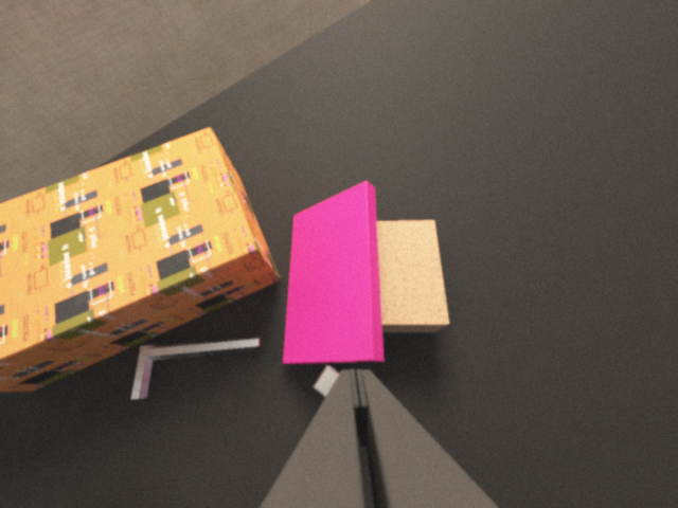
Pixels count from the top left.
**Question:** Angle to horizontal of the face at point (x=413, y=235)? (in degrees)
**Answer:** about 0°

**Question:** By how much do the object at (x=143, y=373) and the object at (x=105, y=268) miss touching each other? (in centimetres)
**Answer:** about 0.5cm

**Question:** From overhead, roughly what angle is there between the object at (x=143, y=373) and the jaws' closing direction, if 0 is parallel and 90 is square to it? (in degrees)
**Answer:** about 4°

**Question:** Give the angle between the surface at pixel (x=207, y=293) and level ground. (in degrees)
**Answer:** about 90°

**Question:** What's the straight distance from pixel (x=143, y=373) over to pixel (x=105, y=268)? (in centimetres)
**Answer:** about 7.4cm

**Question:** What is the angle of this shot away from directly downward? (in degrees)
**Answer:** about 23°

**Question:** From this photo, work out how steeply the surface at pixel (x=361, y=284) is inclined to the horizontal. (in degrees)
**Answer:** about 37°

